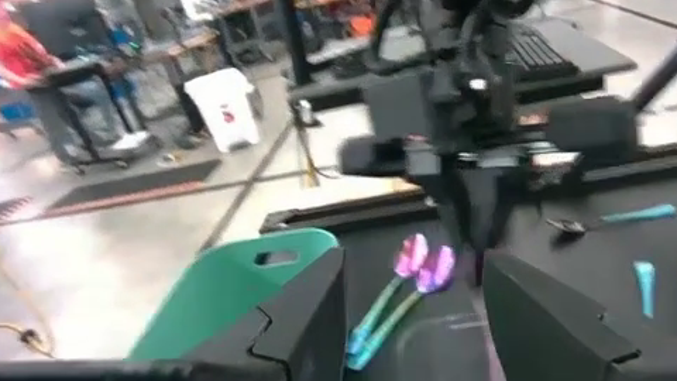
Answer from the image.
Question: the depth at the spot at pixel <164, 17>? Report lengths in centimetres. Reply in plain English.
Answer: The spot at pixel <164, 17> lies at roughly 524.9 cm from the camera.

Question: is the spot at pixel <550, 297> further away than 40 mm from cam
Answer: Yes

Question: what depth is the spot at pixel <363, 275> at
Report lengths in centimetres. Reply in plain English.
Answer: Seen from the camera, the spot at pixel <363, 275> lies at a depth of 64.5 cm.

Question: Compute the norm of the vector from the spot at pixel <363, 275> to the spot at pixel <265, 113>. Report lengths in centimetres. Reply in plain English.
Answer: A straight line from the spot at pixel <363, 275> to the spot at pixel <265, 113> would be 422.3 cm long.

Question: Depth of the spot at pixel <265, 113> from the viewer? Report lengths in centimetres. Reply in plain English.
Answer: The distance from the camera to the spot at pixel <265, 113> is 470.0 cm.

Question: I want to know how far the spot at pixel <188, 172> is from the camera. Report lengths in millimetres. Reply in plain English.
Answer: From the viewpoint of this photo, the spot at pixel <188, 172> is 3773 mm away.

